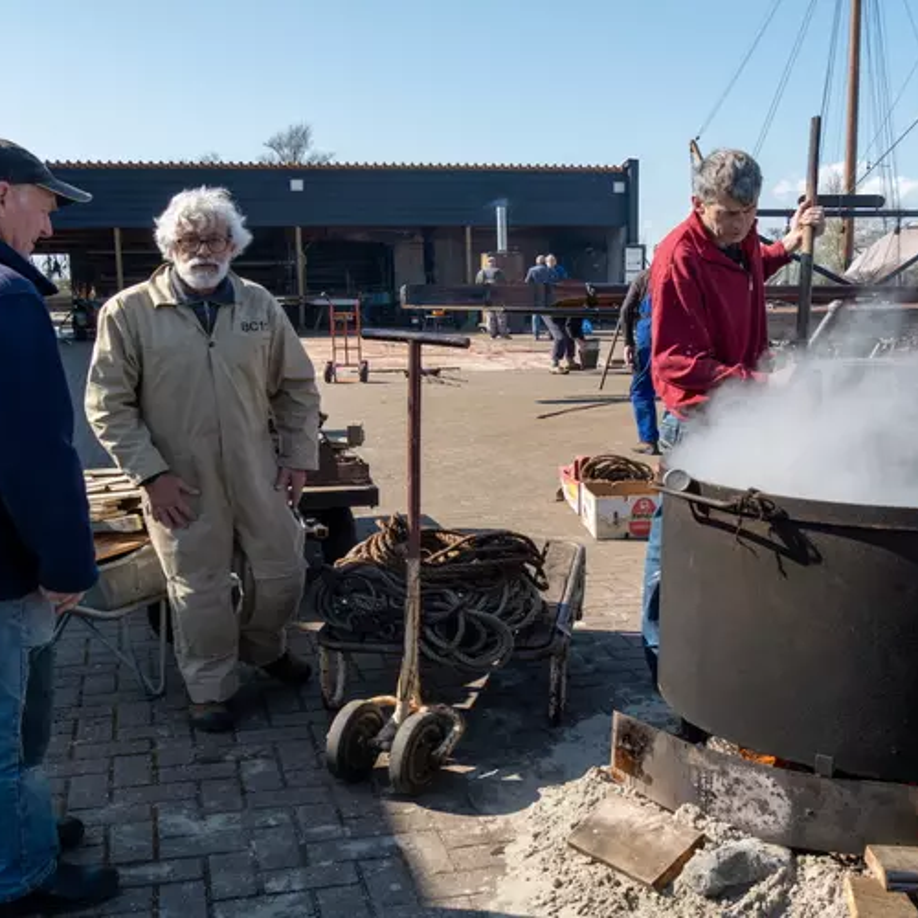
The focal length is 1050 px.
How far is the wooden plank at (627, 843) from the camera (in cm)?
289.8
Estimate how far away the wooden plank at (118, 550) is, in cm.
402.3
